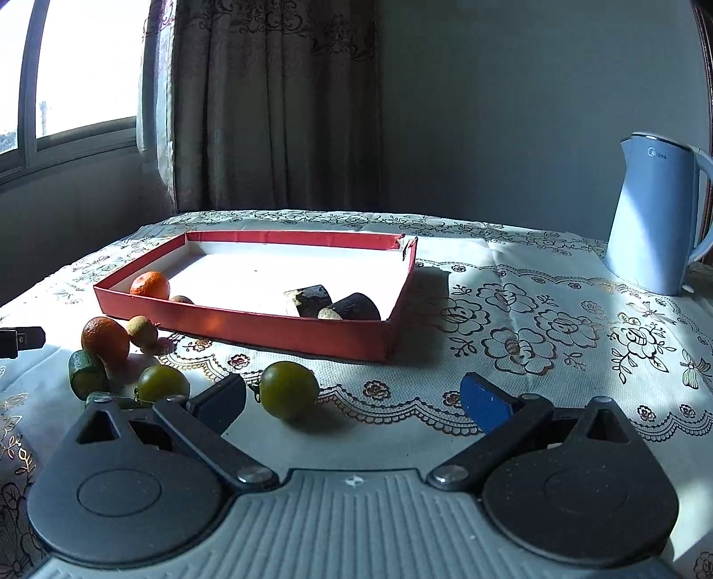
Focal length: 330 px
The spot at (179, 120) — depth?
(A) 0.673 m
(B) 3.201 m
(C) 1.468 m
(A) 0.673 m

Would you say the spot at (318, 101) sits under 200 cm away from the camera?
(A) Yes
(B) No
(A) Yes

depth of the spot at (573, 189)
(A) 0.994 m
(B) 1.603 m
(A) 0.994 m

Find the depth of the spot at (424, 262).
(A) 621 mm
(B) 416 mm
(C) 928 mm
(B) 416 mm

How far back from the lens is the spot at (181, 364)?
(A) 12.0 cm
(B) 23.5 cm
(B) 23.5 cm

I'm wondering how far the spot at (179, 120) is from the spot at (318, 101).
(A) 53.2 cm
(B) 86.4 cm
(A) 53.2 cm

